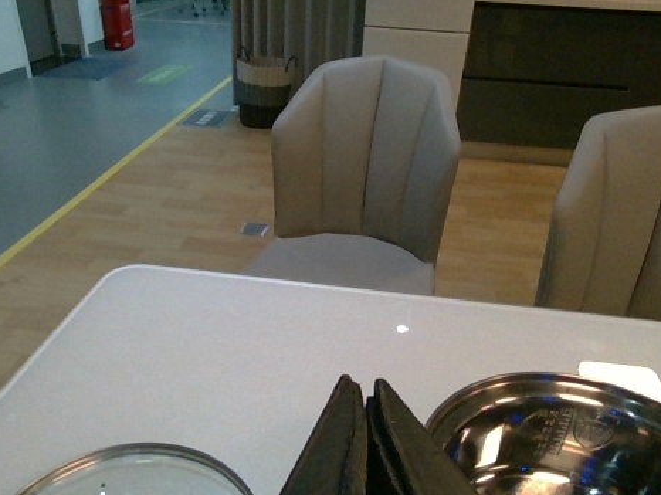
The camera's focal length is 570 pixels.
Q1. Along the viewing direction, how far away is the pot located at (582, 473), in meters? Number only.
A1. 0.43

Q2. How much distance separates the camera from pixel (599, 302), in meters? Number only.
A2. 1.23

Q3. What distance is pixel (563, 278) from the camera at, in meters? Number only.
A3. 1.15

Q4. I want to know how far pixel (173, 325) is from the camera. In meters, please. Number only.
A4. 0.72

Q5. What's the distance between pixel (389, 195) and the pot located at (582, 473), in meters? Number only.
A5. 1.14

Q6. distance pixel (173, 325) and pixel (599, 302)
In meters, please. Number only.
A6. 0.93

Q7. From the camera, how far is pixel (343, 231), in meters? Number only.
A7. 1.63

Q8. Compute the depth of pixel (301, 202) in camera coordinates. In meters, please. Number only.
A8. 1.55

